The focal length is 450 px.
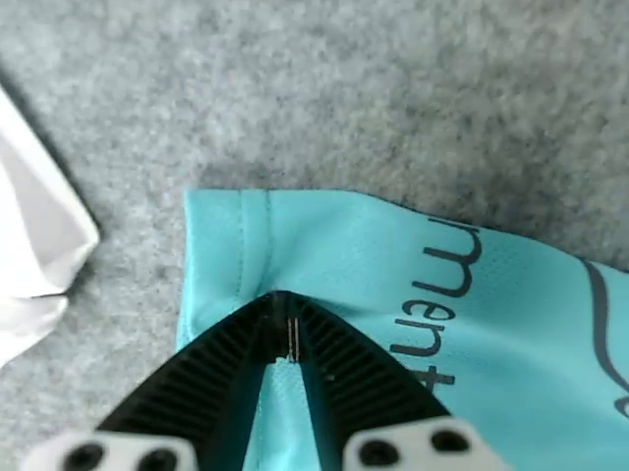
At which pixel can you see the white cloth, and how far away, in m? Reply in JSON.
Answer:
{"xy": [28, 246], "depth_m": 0.097}

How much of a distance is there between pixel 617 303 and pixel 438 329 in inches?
1.72

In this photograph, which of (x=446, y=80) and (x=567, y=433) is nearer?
(x=446, y=80)

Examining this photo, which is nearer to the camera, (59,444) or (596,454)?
(59,444)

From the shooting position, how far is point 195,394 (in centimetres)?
8.9

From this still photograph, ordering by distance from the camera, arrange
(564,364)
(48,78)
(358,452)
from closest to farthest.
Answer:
(358,452), (48,78), (564,364)

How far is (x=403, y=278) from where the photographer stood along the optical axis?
11.1cm

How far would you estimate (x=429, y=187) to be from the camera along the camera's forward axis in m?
0.106

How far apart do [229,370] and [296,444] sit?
0.056 meters

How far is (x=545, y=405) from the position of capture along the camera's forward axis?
4.88 inches

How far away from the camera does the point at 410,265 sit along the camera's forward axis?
0.110 meters

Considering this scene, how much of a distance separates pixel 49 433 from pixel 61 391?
0.022 meters

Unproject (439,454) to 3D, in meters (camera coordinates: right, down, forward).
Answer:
(0.022, 0.037, 0.073)

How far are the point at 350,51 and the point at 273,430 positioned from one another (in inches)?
4.23

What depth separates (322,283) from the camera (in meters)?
0.113

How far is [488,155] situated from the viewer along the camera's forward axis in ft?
0.337

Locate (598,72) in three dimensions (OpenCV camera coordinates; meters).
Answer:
(0.062, -0.033, 0.094)

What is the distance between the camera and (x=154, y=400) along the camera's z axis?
0.287 ft
